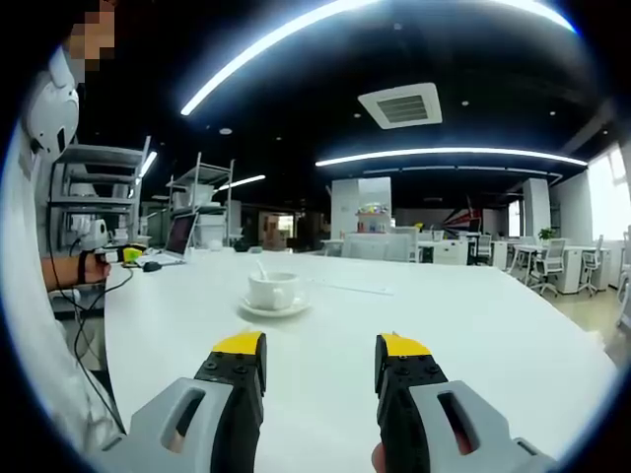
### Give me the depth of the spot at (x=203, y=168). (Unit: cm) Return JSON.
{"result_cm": 258.8}

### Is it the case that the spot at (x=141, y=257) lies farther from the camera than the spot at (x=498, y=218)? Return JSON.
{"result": false}

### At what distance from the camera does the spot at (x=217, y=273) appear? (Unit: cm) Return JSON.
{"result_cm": 71.6}

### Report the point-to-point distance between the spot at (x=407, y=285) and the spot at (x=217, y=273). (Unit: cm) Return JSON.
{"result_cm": 67.3}

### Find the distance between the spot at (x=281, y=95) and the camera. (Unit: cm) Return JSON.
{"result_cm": 231.0}

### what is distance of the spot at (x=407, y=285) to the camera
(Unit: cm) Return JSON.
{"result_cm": 59.9}

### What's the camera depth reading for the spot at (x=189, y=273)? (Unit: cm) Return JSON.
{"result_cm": 67.3}

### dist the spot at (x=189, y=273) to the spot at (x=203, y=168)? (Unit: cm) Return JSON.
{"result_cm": 253.8}

